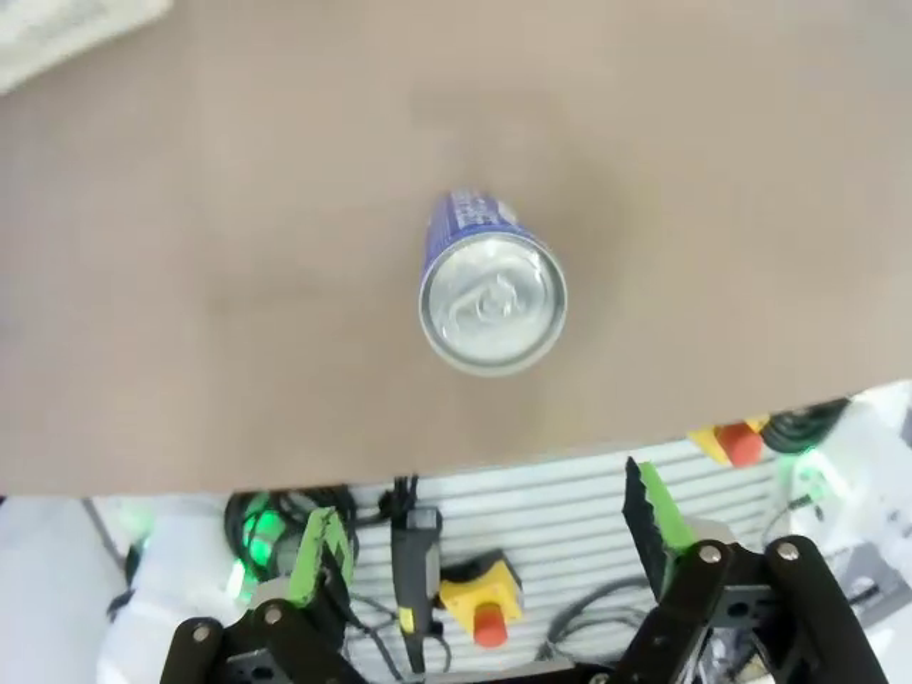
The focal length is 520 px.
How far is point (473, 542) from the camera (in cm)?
57.9
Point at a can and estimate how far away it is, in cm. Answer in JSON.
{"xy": [492, 292], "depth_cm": 17.8}
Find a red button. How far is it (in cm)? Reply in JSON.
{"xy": [489, 619], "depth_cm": 52.3}
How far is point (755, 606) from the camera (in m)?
0.084
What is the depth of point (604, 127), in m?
0.276
